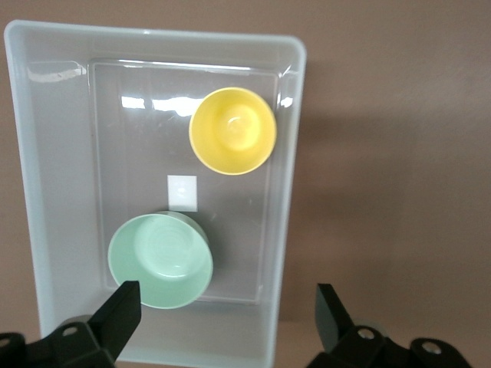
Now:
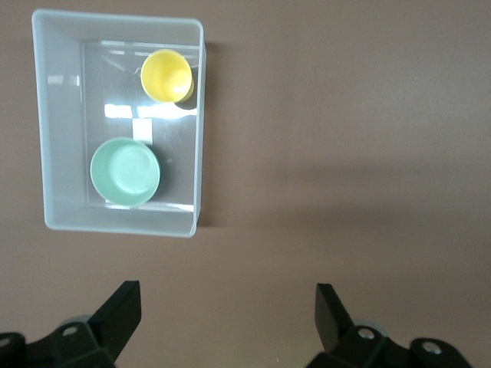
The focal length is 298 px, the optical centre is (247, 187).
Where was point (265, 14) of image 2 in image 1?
[384, 15]
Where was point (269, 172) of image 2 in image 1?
[369, 254]
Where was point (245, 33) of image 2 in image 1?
[350, 46]
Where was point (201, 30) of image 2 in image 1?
[302, 54]
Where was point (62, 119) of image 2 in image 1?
[64, 186]
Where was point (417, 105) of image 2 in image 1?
out of view
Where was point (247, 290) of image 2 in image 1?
out of view
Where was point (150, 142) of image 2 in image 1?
[195, 206]
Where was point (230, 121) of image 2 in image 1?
[316, 181]
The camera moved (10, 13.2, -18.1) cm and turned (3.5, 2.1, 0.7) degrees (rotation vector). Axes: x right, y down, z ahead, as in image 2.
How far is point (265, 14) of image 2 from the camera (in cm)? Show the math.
In image 1: (384, 15)
Lens distortion: small
Without the rotation = (384, 15) rotated by (-3.5, -2.1, -0.7) degrees = (365, 39)
Disparity in x = 365 − 265 = 100 px
Pixels from centre = 365 − 247 = 118 px
Depth = (focal length × move right − pixels from centre × move ahead) / disparity = (298 × 10 − 118 × (-18.1)) / 100 = (2980 − (-2135.8)) / 100 = 5115.8 / 100 = 51.2 cm
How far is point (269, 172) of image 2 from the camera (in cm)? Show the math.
In image 1: (369, 254)
Lens distortion: small
Without the rotation = (369, 254) rotated by (-3.5, -2.1, -0.7) degrees = (359, 271)
Disparity in y = 271 − 172 = 99 px
Pixels from centre = 271 − 187 = 84 px
Depth = (focal length × move down − pixels from centre × move ahead) / disparity = (298 × 13.2 − 84 × (-18.1)) / 99 = (3933.6 − (-1520.4)) / 99 = 5454 / 99 = 55.1 cm
